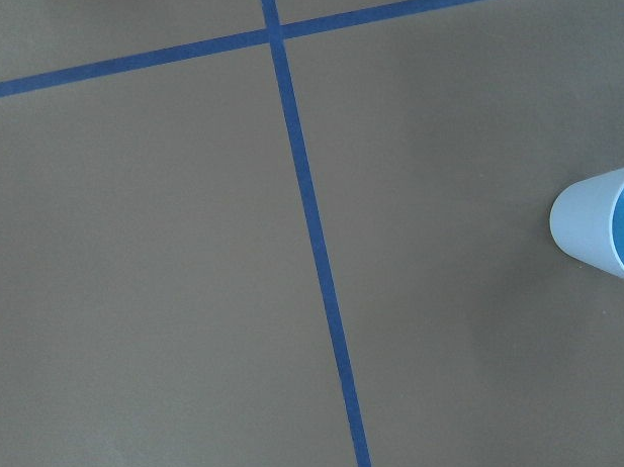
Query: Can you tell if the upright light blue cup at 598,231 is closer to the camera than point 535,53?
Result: yes
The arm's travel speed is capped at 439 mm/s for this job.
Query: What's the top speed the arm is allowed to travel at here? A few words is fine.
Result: 439 mm/s
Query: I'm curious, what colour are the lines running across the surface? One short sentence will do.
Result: The lines are blue.
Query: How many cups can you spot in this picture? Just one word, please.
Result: One
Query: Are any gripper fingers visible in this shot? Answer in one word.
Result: No
